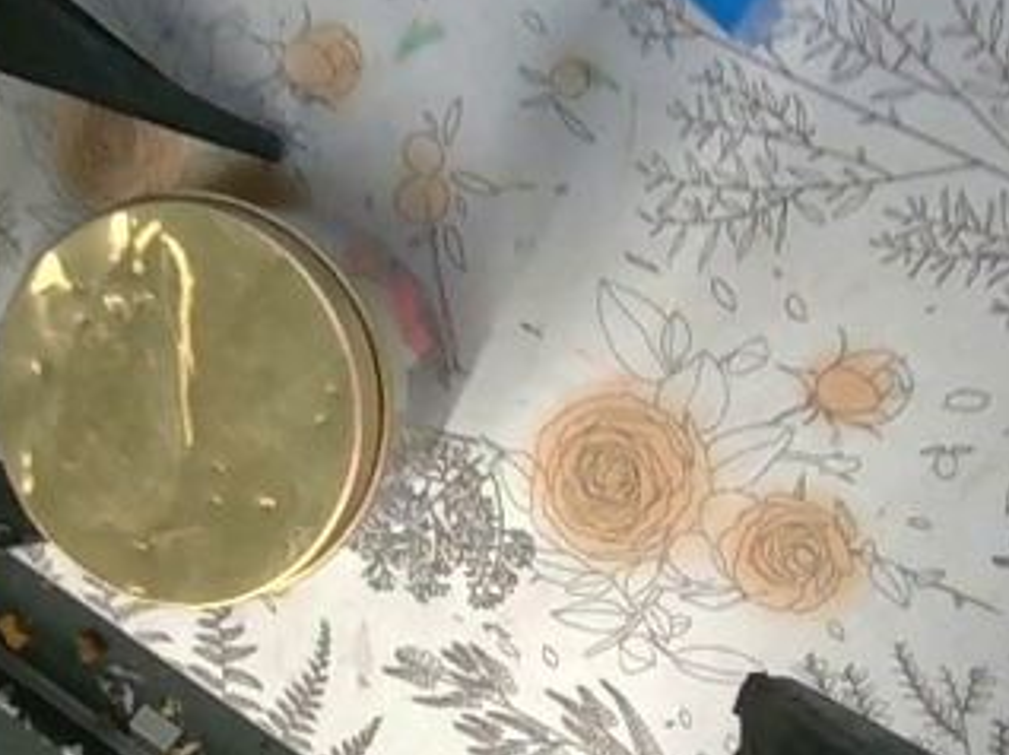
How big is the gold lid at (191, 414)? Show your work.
Real size ≈ 8.0 cm
Edge pixels: (131, 203), (243, 596)
Apparent size = √((243 − 131)² + (596 − 203)²) = 409 px
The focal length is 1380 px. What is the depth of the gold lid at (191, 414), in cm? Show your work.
Distance from the camera = focal length × real size / apparent size = 1380 × 8.0 / 409 = 27.0 cm
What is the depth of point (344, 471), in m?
0.27
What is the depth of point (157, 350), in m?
0.27
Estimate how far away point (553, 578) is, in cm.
32.6
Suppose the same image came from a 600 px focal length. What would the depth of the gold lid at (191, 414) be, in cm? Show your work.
Distance from the camera = focal length × real size / apparent size = 600 × 8.0 / 409 = 11.7 cm
